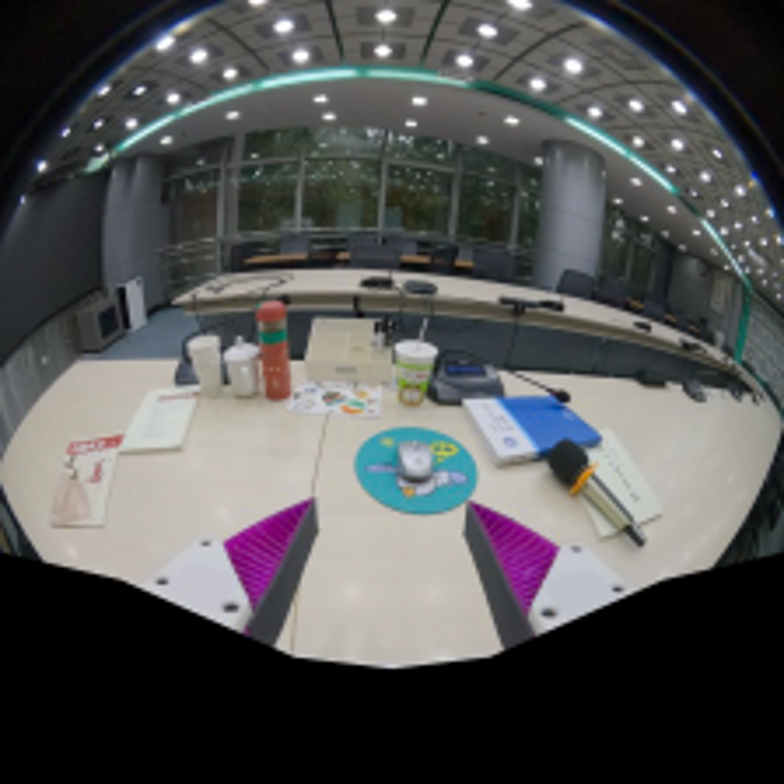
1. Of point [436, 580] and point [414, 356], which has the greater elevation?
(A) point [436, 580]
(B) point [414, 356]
(B) point [414, 356]
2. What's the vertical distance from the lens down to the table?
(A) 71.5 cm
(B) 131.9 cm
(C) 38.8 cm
(C) 38.8 cm
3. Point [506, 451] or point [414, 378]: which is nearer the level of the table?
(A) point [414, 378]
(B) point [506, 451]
(B) point [506, 451]
